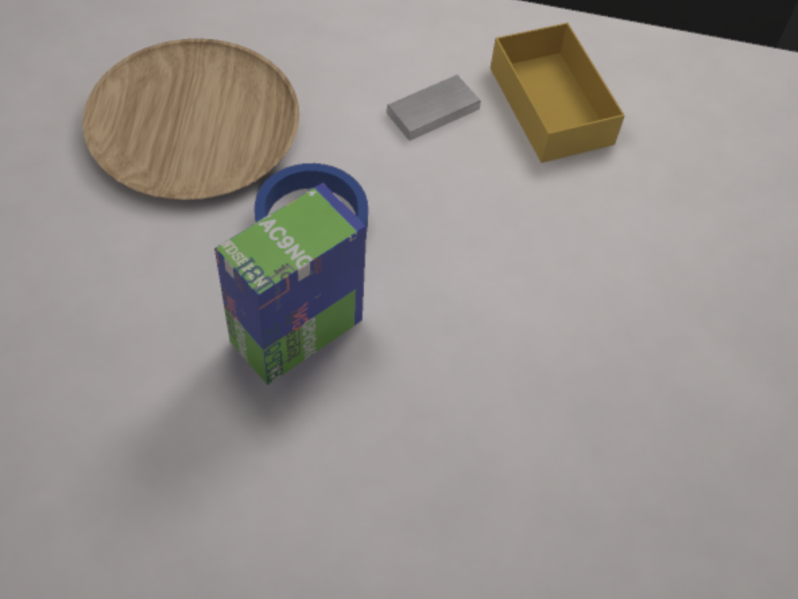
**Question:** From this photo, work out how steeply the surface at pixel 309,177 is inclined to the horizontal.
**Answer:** Approximately 88 deg.

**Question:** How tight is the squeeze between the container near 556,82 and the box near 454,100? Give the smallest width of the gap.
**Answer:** Approximately 3 cm.

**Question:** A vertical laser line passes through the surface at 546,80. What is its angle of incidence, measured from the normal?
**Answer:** Approximately 0 deg.

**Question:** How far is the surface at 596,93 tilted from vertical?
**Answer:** Approximately 0 deg.

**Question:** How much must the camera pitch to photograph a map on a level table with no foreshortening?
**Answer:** Approximately 32 deg.

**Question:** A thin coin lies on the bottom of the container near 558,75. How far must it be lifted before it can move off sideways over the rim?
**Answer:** Approximately 4 cm.

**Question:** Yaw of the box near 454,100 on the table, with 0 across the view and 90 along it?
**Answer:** Approximately 33 deg.

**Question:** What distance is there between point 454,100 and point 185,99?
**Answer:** Approximately 24 cm.

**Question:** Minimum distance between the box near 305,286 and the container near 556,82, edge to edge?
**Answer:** Approximately 23 cm.

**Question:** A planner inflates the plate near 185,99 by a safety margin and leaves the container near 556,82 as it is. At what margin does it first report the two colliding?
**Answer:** Approximately 19 cm.

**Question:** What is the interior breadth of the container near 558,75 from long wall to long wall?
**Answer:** Approximately 7 cm.

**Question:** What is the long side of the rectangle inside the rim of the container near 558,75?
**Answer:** Approximately 12 cm.

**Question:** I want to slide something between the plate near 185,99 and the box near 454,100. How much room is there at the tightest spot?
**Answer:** Approximately 8 cm.

